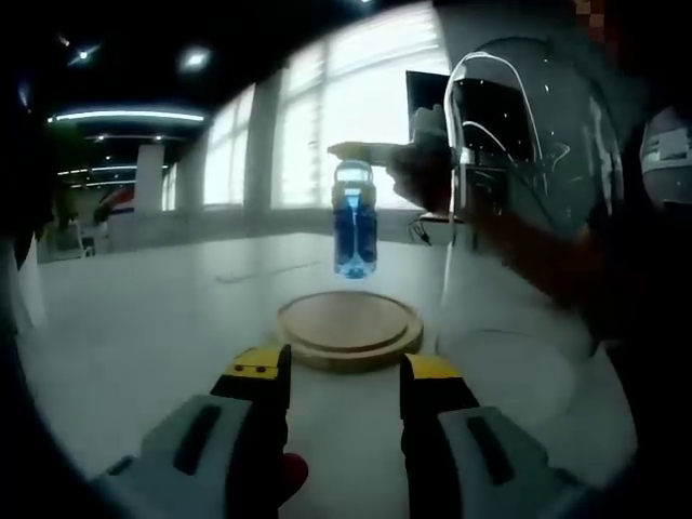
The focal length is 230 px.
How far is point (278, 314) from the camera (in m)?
0.26
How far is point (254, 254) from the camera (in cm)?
68.7
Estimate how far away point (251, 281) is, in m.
0.41
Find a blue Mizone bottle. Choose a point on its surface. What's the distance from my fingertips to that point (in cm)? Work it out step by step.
Where the fingertips would meet: pixel (347, 339), depth ≈ 12.4 cm
Blue Mizone bottle: pixel (354, 194), depth ≈ 33.4 cm
Ahead = object depth - fingertip depth = 33.4 - 12.4 = 21.0 cm
Right of the fingertips ≈ 0.6 cm
Down from the fingertips ≈ -13.6 cm
Total distance = √(ahead² + right² + down²) = √(21.0² + 0.6² + (-13.6)²) = 25.0 cm
